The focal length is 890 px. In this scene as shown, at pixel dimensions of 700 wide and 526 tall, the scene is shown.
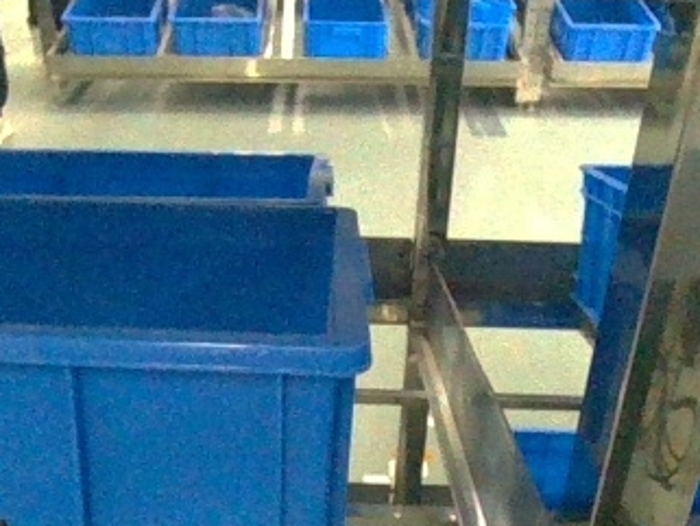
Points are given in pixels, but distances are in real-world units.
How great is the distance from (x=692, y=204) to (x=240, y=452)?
0.24 meters

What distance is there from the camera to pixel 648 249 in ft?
0.96

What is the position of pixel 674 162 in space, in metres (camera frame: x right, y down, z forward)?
(0.099, -0.030, 0.276)

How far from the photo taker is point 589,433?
0.35m

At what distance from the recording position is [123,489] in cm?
42.8

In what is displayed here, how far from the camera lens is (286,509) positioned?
1.420ft

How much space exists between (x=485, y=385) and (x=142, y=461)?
373 mm

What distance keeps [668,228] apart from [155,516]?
28.3 cm

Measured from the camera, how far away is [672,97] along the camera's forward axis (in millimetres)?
278

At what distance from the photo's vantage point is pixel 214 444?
1.373 ft

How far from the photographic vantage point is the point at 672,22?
0.909 feet

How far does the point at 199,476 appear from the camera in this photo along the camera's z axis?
1.394 feet

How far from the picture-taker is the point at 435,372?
0.94 m

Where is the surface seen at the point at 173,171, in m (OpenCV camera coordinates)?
(-0.205, -0.105, 1.027)

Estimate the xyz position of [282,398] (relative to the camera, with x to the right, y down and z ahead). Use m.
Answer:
(-0.032, 0.064, 0.408)

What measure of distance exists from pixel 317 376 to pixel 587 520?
13.6 cm
